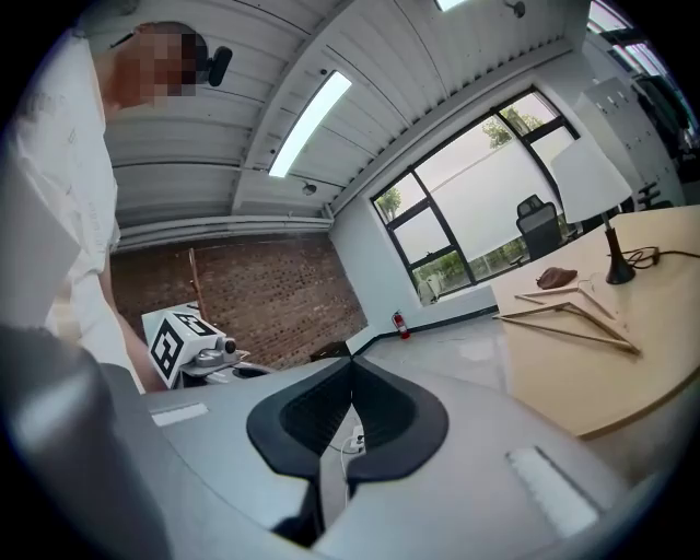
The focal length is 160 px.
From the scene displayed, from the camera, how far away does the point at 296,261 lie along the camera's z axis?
278.1cm

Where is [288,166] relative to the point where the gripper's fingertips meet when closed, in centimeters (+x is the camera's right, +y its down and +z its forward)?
(-68.0, -120.2, 142.6)

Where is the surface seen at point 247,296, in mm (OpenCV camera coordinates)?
(-1413, 314, 2012)

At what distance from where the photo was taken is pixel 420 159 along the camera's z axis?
7.601 feet

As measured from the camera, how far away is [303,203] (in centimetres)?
286.0

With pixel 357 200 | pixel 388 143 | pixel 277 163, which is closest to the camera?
pixel 277 163

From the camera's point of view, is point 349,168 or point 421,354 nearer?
point 421,354

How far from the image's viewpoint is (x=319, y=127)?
152.4 centimetres

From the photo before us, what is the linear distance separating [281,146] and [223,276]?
173.7 cm

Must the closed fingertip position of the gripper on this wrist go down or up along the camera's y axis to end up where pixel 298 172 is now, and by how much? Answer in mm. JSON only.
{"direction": "up", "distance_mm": 1497}

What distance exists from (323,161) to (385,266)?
1960mm

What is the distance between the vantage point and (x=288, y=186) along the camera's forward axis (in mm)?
2262

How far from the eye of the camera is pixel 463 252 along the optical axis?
2.249 meters

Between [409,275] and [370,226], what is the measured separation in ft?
3.685

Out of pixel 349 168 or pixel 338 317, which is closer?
pixel 349 168

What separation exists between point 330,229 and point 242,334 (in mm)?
2639

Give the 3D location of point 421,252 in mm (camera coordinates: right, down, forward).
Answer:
(1182, -370, 2687)

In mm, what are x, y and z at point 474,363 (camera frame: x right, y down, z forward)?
(1096, 810, 1184)

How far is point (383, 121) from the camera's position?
1.729 m

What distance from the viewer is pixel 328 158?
206.1 cm

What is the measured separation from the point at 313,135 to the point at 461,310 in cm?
305.0

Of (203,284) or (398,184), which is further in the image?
(398,184)

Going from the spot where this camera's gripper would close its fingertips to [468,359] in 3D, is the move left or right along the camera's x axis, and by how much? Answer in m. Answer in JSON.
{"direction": "right", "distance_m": 1.116}

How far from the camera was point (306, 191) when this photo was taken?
2002 millimetres

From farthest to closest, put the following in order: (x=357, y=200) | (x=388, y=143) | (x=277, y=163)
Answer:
(x=357, y=200), (x=388, y=143), (x=277, y=163)

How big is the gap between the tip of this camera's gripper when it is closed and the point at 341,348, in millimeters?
2293

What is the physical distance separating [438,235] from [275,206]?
2.748 meters
